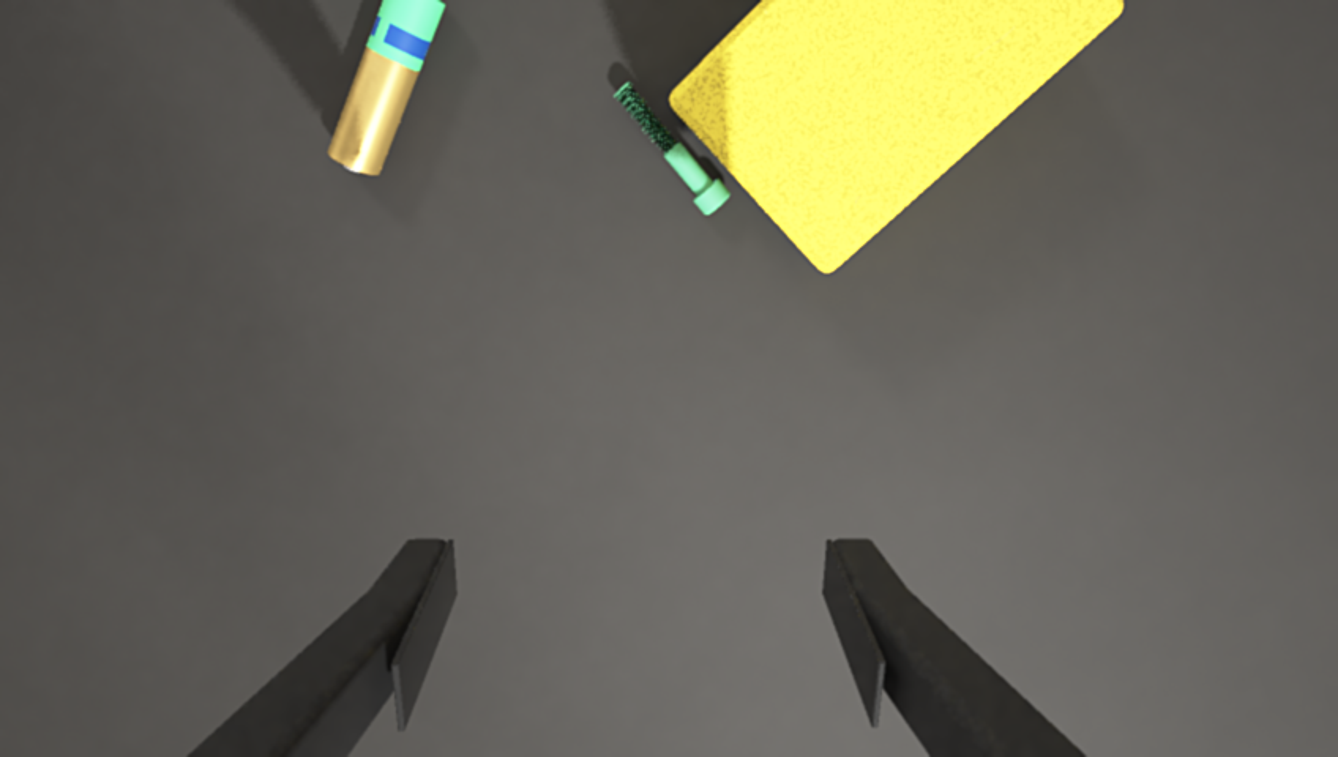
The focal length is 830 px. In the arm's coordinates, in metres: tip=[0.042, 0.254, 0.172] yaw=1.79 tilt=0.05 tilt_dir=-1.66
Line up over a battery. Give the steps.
Battery: at (384, 82)
Going straight down, the gripper lands at: (657, 401)
Offset right in the picture ~ -0.073 m
Offset up in the picture ~ 0.092 m
Picture right, in the arm's axes = (cos(yaw), sin(yaw)) = (cos(1.79), sin(1.79)) = (-0.217, 0.976)
Picture up, in the arm's axes = (-sin(yaw), cos(yaw)) = (-0.976, -0.217)
Move = offset right * picture right + offset up * picture up = -0.073 * (-0.217, 0.976) + 0.092 * (-0.976, -0.217) = (-0.074, -0.091) m
Target = tip + move = (0.042, 0.254) + (-0.074, -0.091) = (-0.032, 0.163) m
Distance to move = sqrt((-0.074)**2 + (-0.091)**2) = 0.117 m
Lined up already (within 0.02 m)? 0.117 >= 0.02, so no
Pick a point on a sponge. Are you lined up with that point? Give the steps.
Sponge: at (870, 100)
Going straight down, the gripper lands at: (657, 401)
Offset right in the picture ~ 0.051 m
Offset up in the picture ~ 0.089 m
Picture right, in the arm's axes = (cos(yaw), sin(yaw)) = (cos(1.79), sin(1.79)) = (-0.217, 0.976)
Picture up, in the arm's axes = (-sin(yaw), cos(yaw)) = (-0.976, -0.217)
Move = offset right * picture right + offset up * picture up = 0.051 * (-0.217, 0.976) + 0.089 * (-0.976, -0.217) = (-0.098, 0.030) m
Target = tip + move = (0.042, 0.254) + (-0.098, 0.030) = (-0.056, 0.284) m
Distance to move = sqrt((-0.098)**2 + 0.030**2) = 0.102 m
Lined up (within 0.02 m)? 0.102 >= 0.02, so no
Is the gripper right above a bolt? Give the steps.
Bolt: at (674, 153)
Going straight down, the gripper lands at: (657, 401)
Offset right in the picture ~ 0.004 m
Offset up in the picture ~ 0.075 m
Picture right, in the arm's axes = (cos(yaw), sin(yaw)) = (cos(1.79), sin(1.79)) = (-0.217, 0.976)
Picture up, in the arm's axes = (-sin(yaw), cos(yaw)) = (-0.976, -0.217)
Move = offset right * picture right + offset up * picture up = 0.004 * (-0.217, 0.976) + 0.075 * (-0.976, -0.217) = (-0.074, -0.012) m
Target = tip + move = (0.042, 0.254) + (-0.074, -0.012) = (-0.032, 0.242) m
Distance to move = sqrt((-0.074)**2 + (-0.012)**2) = 0.075 m
Lined up (within 0.02 m)? 0.075 >= 0.02, so no
